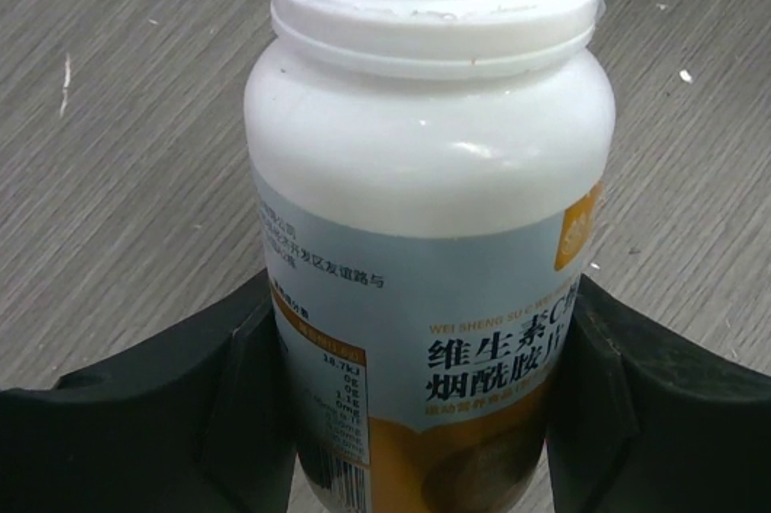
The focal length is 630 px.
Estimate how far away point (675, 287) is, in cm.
22.3
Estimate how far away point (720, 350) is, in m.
0.218
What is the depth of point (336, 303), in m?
0.078
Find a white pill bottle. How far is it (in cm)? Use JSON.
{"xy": [429, 105], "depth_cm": 6.7}
